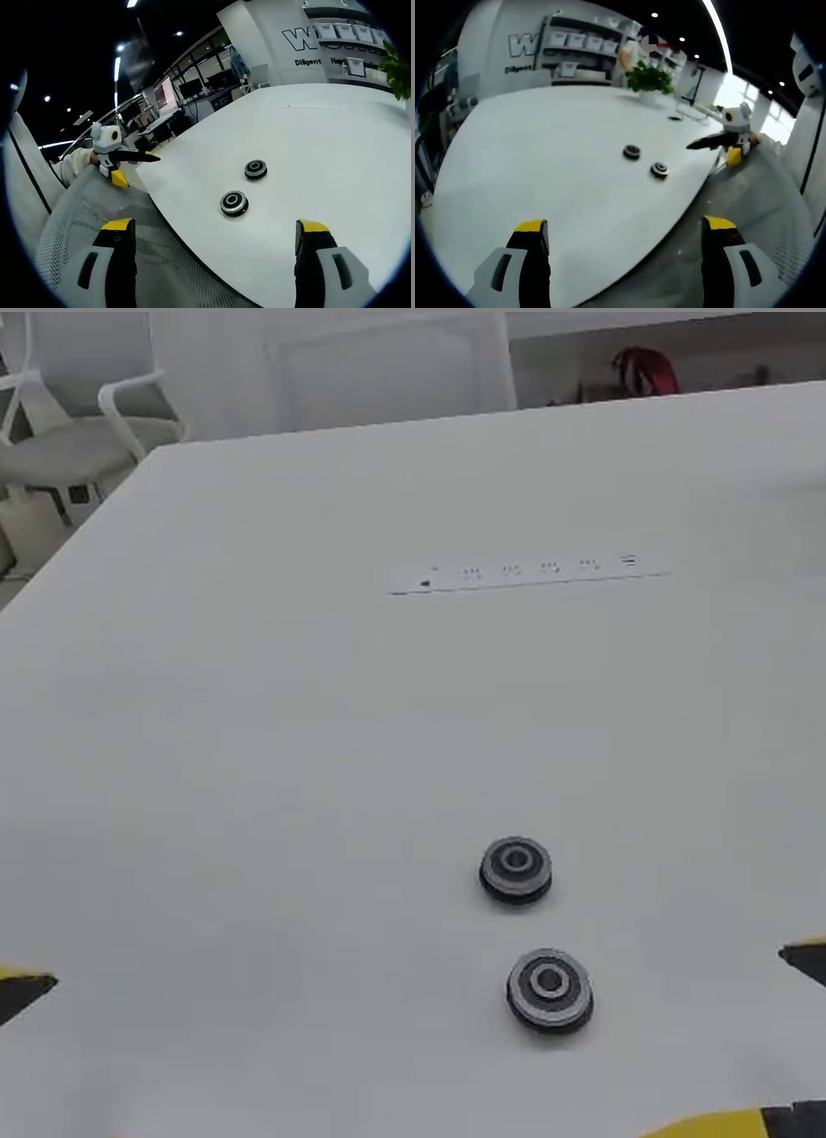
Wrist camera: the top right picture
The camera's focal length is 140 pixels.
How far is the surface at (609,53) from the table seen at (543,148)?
roughly 95.6 in
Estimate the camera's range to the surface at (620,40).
Roughly 80.1 in from the viewpoint.
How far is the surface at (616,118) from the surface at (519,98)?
Roughly 22.8 in in a straight line.
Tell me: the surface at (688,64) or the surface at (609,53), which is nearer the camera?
The surface at (609,53), by the look of it.
